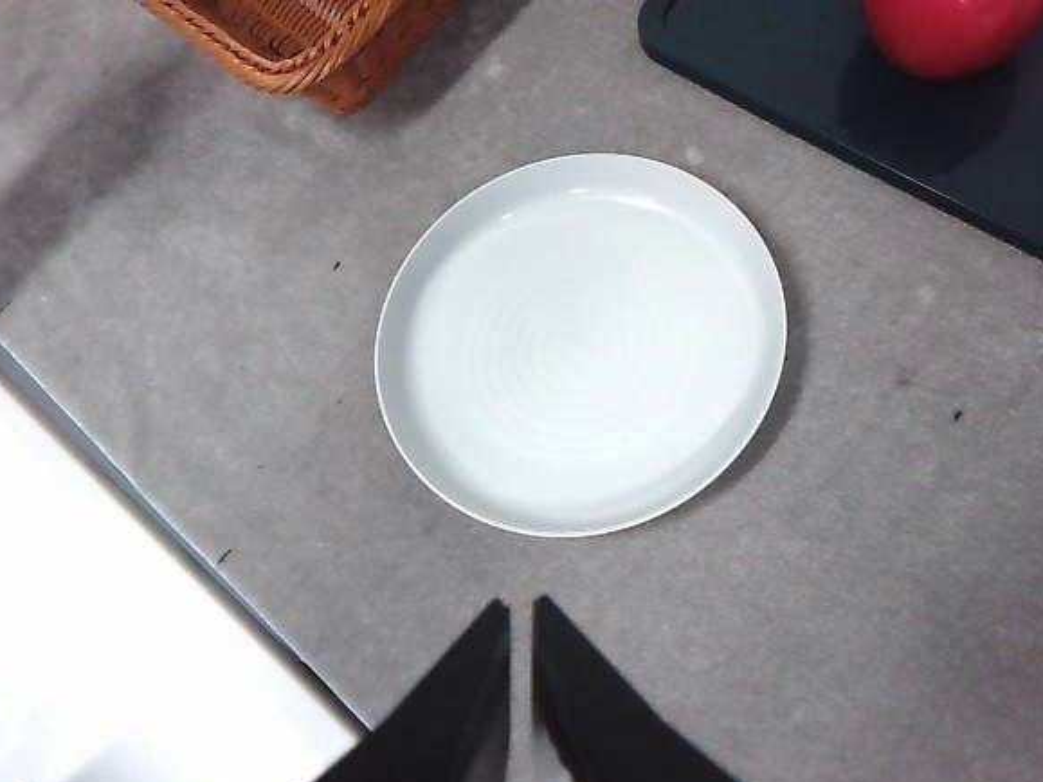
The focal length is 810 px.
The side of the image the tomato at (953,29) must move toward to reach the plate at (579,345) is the left.
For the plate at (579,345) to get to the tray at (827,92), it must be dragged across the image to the right.
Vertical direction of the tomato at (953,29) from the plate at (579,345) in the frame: up
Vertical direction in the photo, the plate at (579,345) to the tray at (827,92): up.
